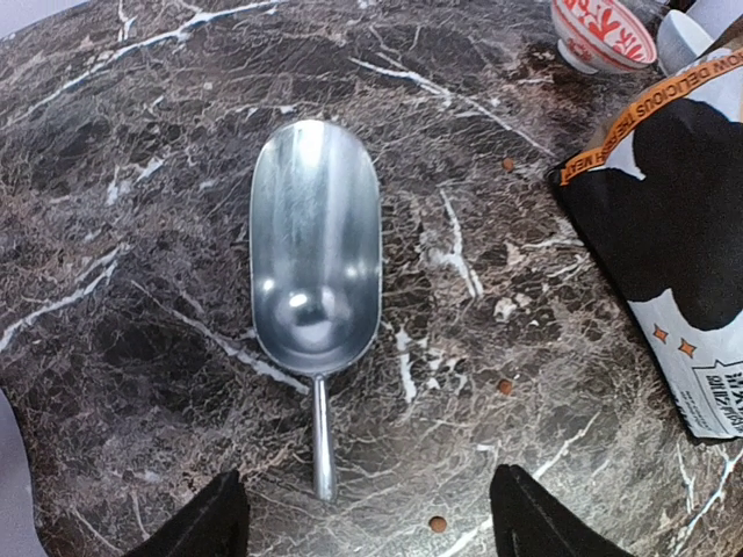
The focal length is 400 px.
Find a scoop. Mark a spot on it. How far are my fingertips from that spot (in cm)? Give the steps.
Where the fingertips would meet: at (371, 491), depth ≈ 9.2 cm
Scoop: at (316, 211), depth ≈ 17.1 cm
Forward = object depth - fingertip depth = 17.1 - 9.2 = 7.9 cm
Right of the fingertips ≈ -2.2 cm
Down from the fingertips ≈ -8.4 cm
Distance = sqrt(forward^2 + right^2 + down^2) = sqrt(7.9^2 + (-2.2)^2 + (-8.4)^2) = 11.7 cm
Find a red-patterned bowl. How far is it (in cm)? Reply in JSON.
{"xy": [599, 29], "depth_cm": 30.2}
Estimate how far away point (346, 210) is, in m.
0.175
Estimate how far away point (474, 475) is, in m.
0.199
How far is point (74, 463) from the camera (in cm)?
16.6
